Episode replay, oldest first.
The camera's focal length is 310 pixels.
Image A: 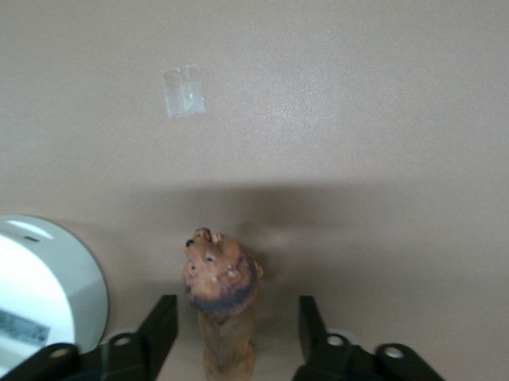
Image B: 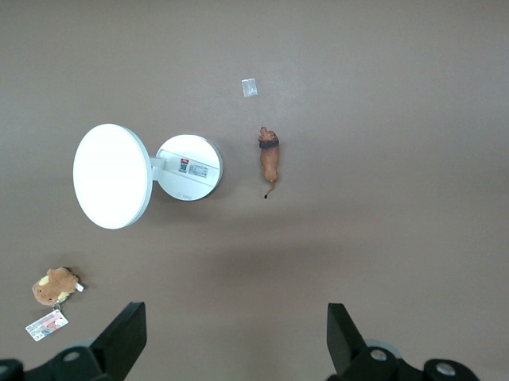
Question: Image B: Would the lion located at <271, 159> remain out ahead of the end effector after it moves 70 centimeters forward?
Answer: Nope.

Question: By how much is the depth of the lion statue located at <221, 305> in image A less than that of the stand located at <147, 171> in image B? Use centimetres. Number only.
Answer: 19.0

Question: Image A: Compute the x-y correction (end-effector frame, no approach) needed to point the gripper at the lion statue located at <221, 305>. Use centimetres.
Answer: left 0.5 and up 1.7

